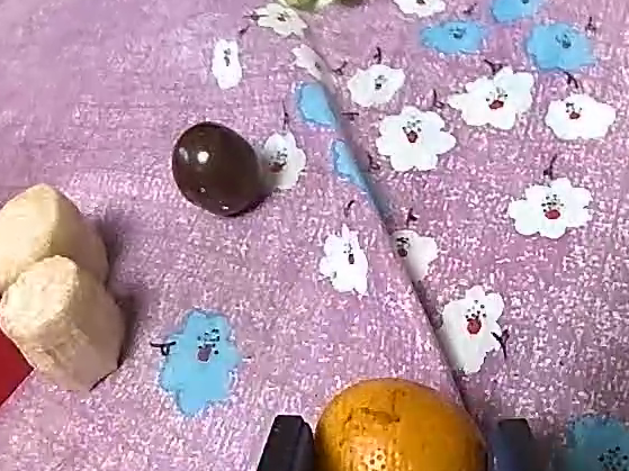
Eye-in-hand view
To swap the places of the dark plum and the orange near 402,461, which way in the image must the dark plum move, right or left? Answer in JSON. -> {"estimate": "right"}
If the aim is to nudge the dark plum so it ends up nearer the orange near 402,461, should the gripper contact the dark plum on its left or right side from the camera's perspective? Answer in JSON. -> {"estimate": "left"}
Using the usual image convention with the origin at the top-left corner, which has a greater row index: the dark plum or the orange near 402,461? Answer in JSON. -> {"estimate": "the orange"}
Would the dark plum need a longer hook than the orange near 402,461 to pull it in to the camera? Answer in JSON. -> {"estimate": "yes"}
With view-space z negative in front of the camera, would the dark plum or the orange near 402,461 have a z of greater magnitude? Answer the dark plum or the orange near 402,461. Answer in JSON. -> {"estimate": "the dark plum"}
